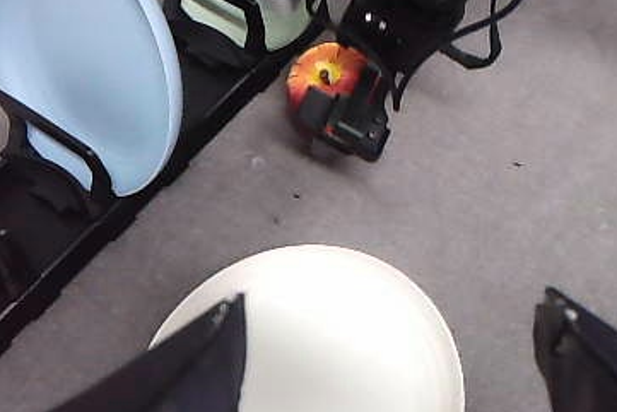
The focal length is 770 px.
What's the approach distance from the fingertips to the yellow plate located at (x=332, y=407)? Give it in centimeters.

28.2 cm.

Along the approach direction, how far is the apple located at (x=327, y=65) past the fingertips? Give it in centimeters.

43.4 cm.

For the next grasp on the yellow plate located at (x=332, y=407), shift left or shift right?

Left.

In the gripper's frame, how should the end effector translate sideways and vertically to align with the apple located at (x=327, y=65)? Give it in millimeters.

Left by 48 mm, down by 60 mm.

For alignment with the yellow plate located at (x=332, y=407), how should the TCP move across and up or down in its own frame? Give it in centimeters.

Left by 3.8 cm, down by 24.0 cm.

